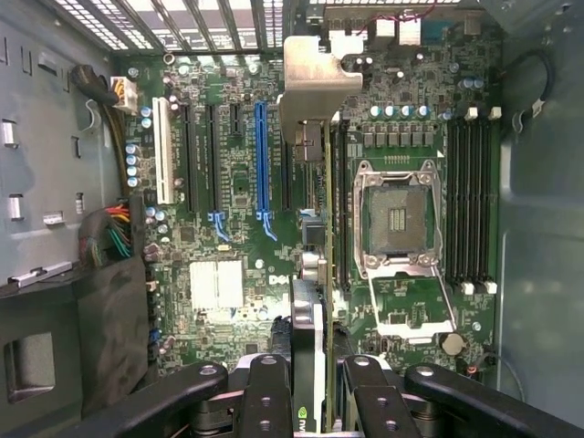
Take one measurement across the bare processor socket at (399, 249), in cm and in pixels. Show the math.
Real span ≈ 13.7 cm
Edge pixels: (392, 171), (409, 338)
Apparent span = √((409 − 392)² + (338 − 171)²) = 168 px
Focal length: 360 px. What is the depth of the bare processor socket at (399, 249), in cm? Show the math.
Distance from the camera = focal length × real span / apparent span = 360 × 13.7 / 168 = 29.4 cm
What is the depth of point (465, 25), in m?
0.28
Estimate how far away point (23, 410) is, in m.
0.18
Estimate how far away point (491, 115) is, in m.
0.29
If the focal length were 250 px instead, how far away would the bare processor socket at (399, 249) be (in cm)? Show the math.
Distance from the camera = focal length × real span / apparent span = 250 × 13.7 / 168 = 20.4 cm
